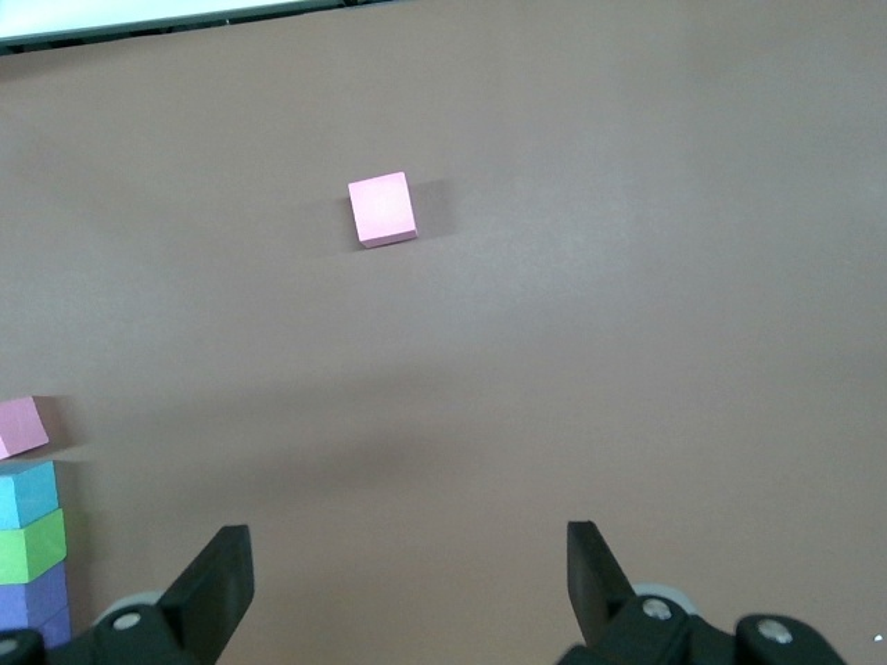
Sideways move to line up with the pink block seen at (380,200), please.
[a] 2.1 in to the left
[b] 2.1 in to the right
[a]

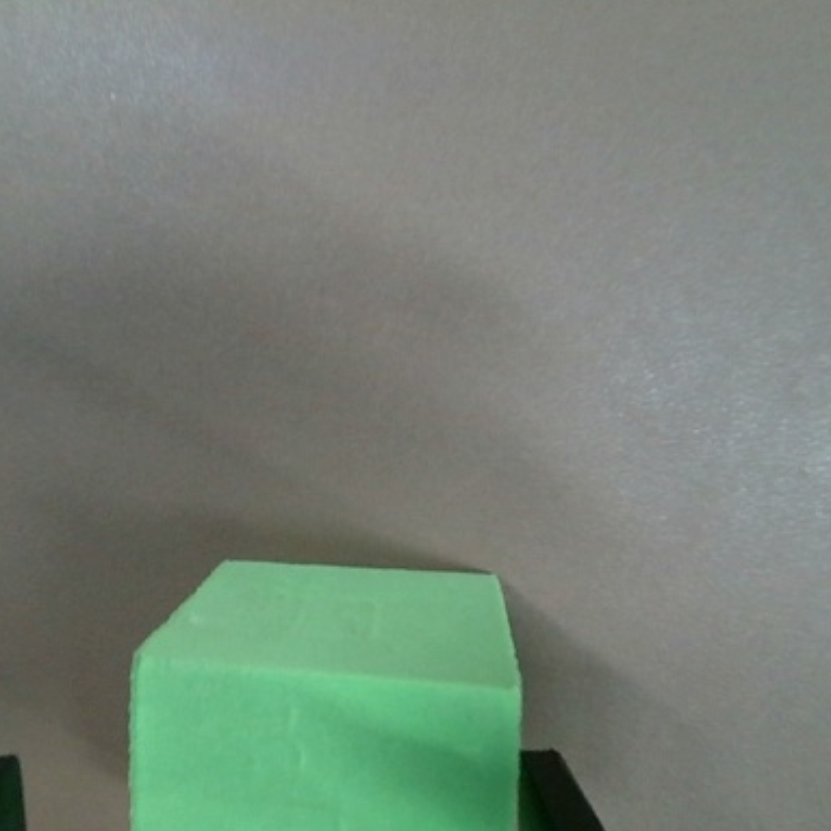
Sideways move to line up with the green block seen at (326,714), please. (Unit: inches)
0.4 in to the right

